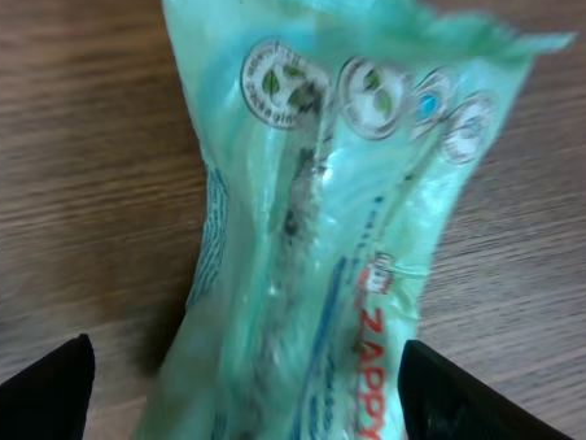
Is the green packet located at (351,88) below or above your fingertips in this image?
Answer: above
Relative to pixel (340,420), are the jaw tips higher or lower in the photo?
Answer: higher
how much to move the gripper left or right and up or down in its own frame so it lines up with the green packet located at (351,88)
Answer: 2.0 cm to the right, then 5.8 cm up
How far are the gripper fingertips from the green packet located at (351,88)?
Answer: 6.2 cm
